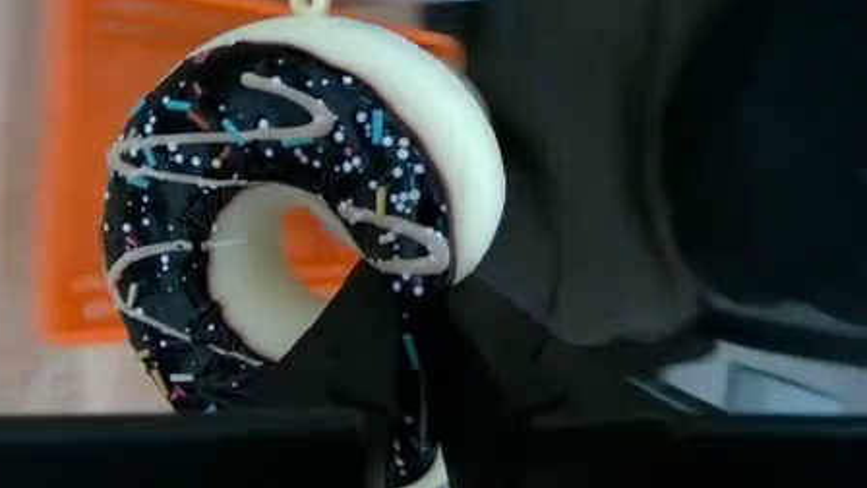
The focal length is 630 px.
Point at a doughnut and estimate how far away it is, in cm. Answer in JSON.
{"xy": [308, 115], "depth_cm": 9.7}
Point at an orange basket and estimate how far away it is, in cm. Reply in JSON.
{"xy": [132, 18], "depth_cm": 20.0}
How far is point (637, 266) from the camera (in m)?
0.65
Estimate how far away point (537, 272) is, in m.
0.62
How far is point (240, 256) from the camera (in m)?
0.11
